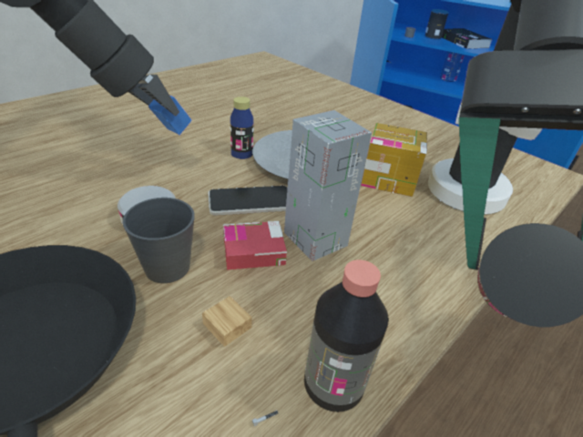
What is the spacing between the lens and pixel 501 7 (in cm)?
153.2

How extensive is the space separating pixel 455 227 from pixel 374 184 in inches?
6.27

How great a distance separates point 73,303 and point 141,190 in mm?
207

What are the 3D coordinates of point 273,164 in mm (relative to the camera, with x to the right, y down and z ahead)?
(-35, -106, 783)

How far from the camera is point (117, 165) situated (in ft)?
2.463

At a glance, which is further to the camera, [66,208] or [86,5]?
[66,208]

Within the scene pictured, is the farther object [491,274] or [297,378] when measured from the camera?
[297,378]

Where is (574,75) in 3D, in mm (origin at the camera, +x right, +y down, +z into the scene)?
(209, -106, 297)

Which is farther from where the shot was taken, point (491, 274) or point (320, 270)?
point (320, 270)

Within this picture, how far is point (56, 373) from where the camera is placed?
420 millimetres

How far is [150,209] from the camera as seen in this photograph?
533mm

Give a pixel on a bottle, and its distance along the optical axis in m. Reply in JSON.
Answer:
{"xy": [534, 275], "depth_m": 0.239}

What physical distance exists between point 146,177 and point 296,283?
1.188 ft

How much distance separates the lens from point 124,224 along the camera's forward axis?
48.6 centimetres

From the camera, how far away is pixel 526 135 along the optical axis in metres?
0.632

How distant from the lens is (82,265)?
0.511m

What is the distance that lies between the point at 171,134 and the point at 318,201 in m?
0.475

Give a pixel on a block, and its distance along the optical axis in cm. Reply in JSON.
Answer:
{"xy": [169, 117], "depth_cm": 62.2}

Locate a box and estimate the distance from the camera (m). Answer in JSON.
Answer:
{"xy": [254, 245], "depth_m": 0.563}

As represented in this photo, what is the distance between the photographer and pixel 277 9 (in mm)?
2503
